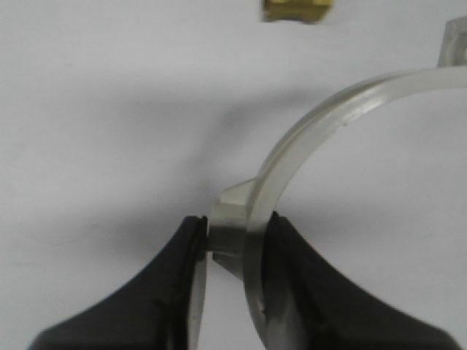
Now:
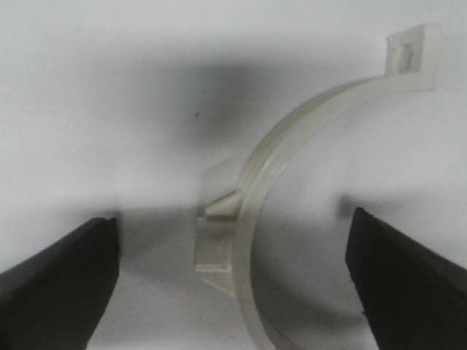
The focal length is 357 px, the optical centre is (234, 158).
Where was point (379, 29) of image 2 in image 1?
out of view
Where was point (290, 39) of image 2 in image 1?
out of view
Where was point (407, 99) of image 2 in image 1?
out of view
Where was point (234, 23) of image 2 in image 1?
out of view
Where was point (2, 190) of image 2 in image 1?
[366, 183]
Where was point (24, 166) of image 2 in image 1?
[378, 170]
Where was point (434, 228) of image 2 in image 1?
out of view
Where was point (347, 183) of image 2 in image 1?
out of view
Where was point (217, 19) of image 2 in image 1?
out of view
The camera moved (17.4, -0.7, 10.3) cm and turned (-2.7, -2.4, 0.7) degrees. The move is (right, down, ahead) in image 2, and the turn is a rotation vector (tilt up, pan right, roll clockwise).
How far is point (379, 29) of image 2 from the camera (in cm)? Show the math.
Same point in image 1: out of view, so can't triangulate
Depth ≈ 13.1 cm
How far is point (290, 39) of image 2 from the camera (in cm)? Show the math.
Same point in image 1: out of view, so can't triangulate
Depth ≈ 12.8 cm
